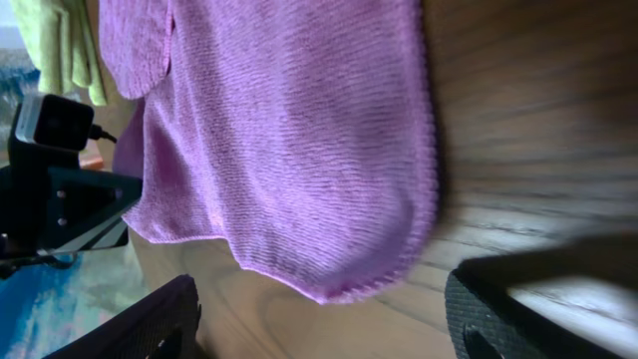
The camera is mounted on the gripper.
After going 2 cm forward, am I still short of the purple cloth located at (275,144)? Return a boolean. true
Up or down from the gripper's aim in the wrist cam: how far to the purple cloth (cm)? 2.7 cm up
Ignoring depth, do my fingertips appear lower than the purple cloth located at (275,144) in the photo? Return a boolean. true
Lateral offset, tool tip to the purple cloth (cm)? 1.8 cm to the left
